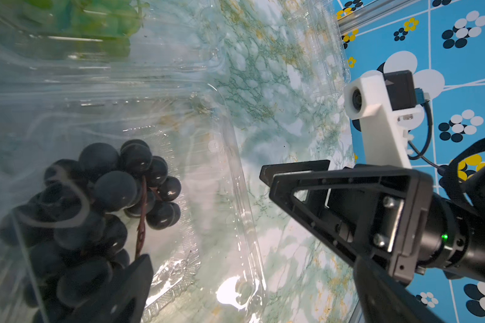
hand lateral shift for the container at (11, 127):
Left 135 mm
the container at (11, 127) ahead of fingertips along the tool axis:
48 mm
